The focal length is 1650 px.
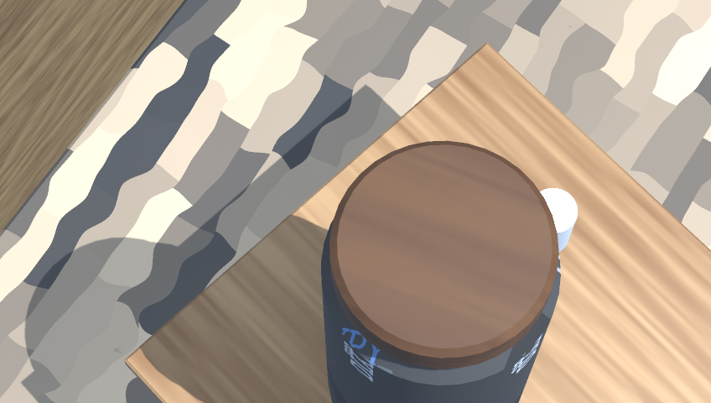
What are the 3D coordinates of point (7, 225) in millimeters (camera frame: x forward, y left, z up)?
(699, 147, -10)

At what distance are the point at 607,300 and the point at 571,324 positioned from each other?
15 mm

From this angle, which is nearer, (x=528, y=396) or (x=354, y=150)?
(x=528, y=396)

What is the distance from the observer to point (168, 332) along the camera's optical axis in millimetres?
567

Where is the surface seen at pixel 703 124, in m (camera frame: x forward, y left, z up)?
(0.714, -0.151, 0.033)

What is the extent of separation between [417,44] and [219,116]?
93mm

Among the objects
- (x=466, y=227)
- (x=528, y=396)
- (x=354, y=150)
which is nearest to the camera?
(x=466, y=227)

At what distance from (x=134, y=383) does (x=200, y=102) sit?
128 millimetres

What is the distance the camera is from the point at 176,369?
1.846ft

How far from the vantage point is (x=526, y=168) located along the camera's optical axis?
1.931 ft

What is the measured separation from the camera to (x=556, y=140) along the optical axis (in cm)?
59.2

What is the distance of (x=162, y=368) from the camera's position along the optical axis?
0.563 metres

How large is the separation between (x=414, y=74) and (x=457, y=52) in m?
0.022

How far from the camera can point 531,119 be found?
595 mm

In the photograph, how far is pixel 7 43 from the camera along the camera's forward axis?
1612mm

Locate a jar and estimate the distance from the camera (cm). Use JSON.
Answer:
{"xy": [438, 279], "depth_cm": 42.9}

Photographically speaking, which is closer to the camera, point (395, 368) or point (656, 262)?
point (395, 368)

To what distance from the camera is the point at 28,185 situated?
1.559 m
